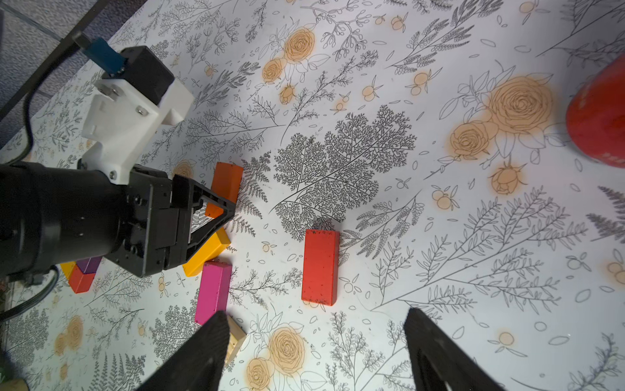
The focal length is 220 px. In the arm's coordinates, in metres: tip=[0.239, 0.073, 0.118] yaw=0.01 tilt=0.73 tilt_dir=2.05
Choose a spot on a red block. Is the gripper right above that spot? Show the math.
Red block: pixel (322, 240)
Going straight down, the gripper lands at: (361, 279)
Gap right in the picture ~ -0.032 m
Gap up in the picture ~ 0.031 m
Picture right, in the arm's axes = (cos(yaw), sin(yaw)) = (cos(0.01), sin(0.01)) = (1.000, 0.010)
Picture up, in the arm's axes = (-sin(yaw), cos(yaw)) = (-0.010, 1.000)
Move = gap right * picture right + gap up * picture up = -0.032 * (1.000, 0.010) + 0.031 * (-0.010, 1.000) = (-0.032, 0.031) m
Target = tip + move = (0.239, 0.073) + (-0.032, 0.031) = (0.207, 0.104) m
Length of the move = sqrt((-0.032)**2 + 0.031**2) = 0.045 m
Lined up (within 0.02 m)? 0.045 >= 0.02, so no
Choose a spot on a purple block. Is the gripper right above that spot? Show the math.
Purple block: pixel (90, 265)
Going straight down, the gripper lands at: (361, 279)
Gap right in the picture ~ -0.399 m
Gap up in the picture ~ -0.008 m, ignoring height (the point only appears above the landing spot because of the viewpoint)
Picture right, in the arm's axes = (cos(yaw), sin(yaw)) = (cos(0.01), sin(0.01)) = (1.000, 0.010)
Picture up, in the arm's axes = (-sin(yaw), cos(yaw)) = (-0.010, 1.000)
Move = gap right * picture right + gap up * picture up = -0.399 * (1.000, 0.010) + (-0.008) * (-0.010, 1.000) = (-0.399, -0.012) m
Target = tip + move = (0.239, 0.073) + (-0.399, -0.012) = (-0.160, 0.061) m
Length of the move = sqrt((-0.399)**2 + (-0.012)**2) = 0.399 m
Lined up (within 0.02 m)? 0.399 >= 0.02, so no
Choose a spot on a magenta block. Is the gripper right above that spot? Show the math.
Magenta block: pixel (218, 270)
Going straight down, the gripper lands at: (361, 279)
Gap right in the picture ~ -0.150 m
Gap up in the picture ~ 0.000 m
Picture right, in the arm's axes = (cos(yaw), sin(yaw)) = (cos(0.01), sin(0.01)) = (1.000, 0.010)
Picture up, in the arm's axes = (-sin(yaw), cos(yaw)) = (-0.010, 1.000)
Move = gap right * picture right + gap up * picture up = -0.150 * (1.000, 0.010) + 0.000 * (-0.010, 1.000) = (-0.150, -0.002) m
Target = tip + move = (0.239, 0.073) + (-0.150, -0.002) = (0.089, 0.071) m
Length of the move = sqrt((-0.150)**2 + (-0.002)**2) = 0.150 m
Lined up (within 0.02 m)? 0.150 >= 0.02, so no
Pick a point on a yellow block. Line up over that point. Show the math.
Yellow block: pixel (218, 242)
Going straight down, the gripper lands at: (361, 279)
Gap right in the picture ~ -0.153 m
Gap up in the picture ~ 0.029 m
Picture right, in the arm's axes = (cos(yaw), sin(yaw)) = (cos(0.01), sin(0.01)) = (1.000, 0.010)
Picture up, in the arm's axes = (-sin(yaw), cos(yaw)) = (-0.010, 1.000)
Move = gap right * picture right + gap up * picture up = -0.153 * (1.000, 0.010) + 0.029 * (-0.010, 1.000) = (-0.153, 0.027) m
Target = tip + move = (0.239, 0.073) + (-0.153, 0.027) = (0.086, 0.100) m
Length of the move = sqrt((-0.153)**2 + 0.027**2) = 0.155 m
Lined up before the move (within 0.02 m)? 0.155 >= 0.02, so no
